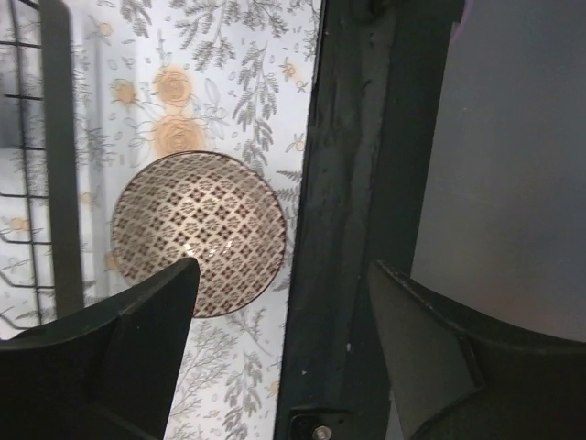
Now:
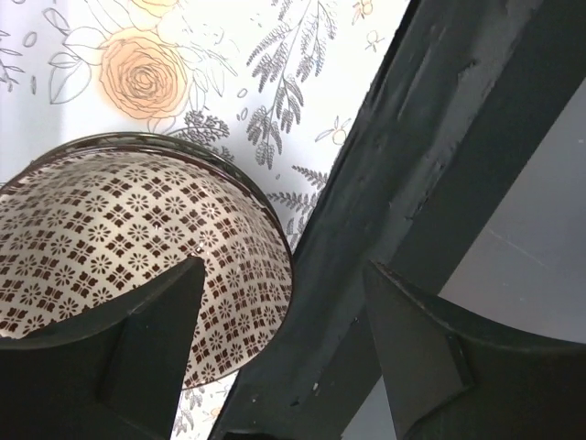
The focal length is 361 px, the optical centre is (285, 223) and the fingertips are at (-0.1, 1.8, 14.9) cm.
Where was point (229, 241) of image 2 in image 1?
[246, 219]
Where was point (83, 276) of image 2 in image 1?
[163, 258]
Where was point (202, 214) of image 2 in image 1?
[226, 207]
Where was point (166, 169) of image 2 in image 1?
[199, 180]
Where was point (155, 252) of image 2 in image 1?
[203, 240]
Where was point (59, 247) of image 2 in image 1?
[148, 238]
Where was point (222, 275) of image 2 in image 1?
[247, 243]
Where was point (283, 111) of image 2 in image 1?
[261, 139]
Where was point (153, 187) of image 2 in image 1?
[194, 195]
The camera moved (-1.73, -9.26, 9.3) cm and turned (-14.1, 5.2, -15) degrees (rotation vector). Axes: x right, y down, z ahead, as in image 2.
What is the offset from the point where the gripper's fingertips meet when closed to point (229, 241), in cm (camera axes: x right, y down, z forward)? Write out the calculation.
Match in image 1: (246, 219)
Lens distortion: small
Corrected for the turn = (246, 219) rotated by (14.1, -5.2, 15) degrees = (225, 113)
Disparity in y = 113 - 241 = -128 px
Pixels from centre = 113 - 223 = -110 px
Depth = (focal length * move down - pixels from centre * move ahead) / disparity = (361 * (-9.26) - (-110) * 9.3) / (-128) = (-3342.86 - (-1023)) / (-128) = -2319.86 / (-128) = 18.1 cm
Right of the camera = (x - centre x) * depth / focal length = (229 - 285) * 18.1 / 361 = -2.8 cm
Down from the camera = (y - centre y) * depth / focal length = (241 - 223) * 18.1 / 361 = 0.9 cm
Offset = (right, down, depth) - fingertips = (-2.8, 0.9, 18.1) - (-0.1, 1.8, 14.9) = (-2.7, -0.9, 3.2) cm
Is that point where the fingertips would close? no
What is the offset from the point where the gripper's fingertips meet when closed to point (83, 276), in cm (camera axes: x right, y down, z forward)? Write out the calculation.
Match in image 1: (163, 258)
Lens distortion: small
Corrected for the turn = (163, 258) rotated by (14.1, -5.2, 15) degrees = (130, 130)
Disparity in y = 130 - 276 = -146 px
Pixels from centre = 130 - 223 = -93 px
Depth = (focal length * move down - pixels from centre * move ahead) / disparity = (361 * (-9.26) - (-93) * 9.3) / (-146) = (-3342.86 - (-864.9)) / (-146) = -2477.96 / (-146) = 17.0 cm
Right of the camera = (x - centre x) * depth / focal length = (83 - 285) * 17.0 / 361 = -9.5 cm
Down from the camera = (y - centre y) * depth / focal length = (276 - 223) * 17.0 / 361 = 2.5 cm
Offset = (right, down, depth) - fingertips = (-9.5, 2.5, 17.0) - (-0.1, 1.8, 14.9) = (-9.4, 0.7, 2.1) cm
Is that point where the fingertips would close? no
